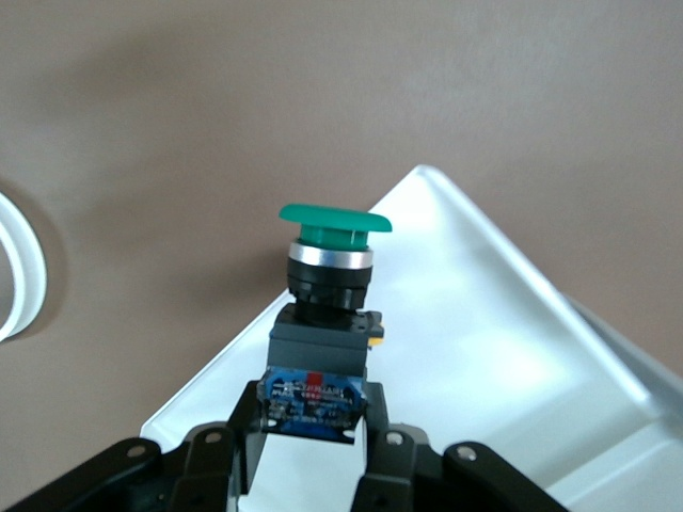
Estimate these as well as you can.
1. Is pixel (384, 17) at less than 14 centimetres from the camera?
no
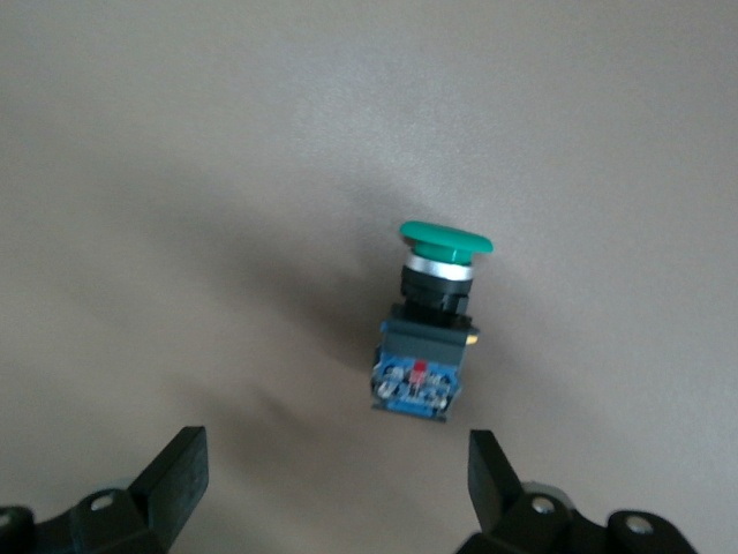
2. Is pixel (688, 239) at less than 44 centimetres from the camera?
yes
